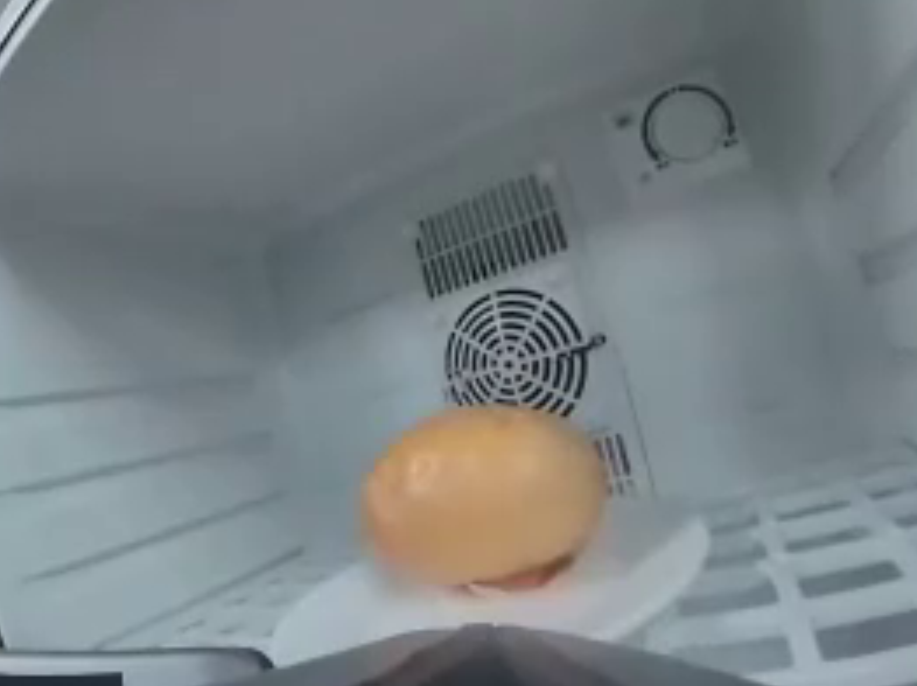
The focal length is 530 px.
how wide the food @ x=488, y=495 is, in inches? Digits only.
3.3
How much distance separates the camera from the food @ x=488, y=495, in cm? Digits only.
16.8
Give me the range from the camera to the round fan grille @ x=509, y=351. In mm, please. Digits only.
286
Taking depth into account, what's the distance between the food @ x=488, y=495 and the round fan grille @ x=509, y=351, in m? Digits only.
0.128
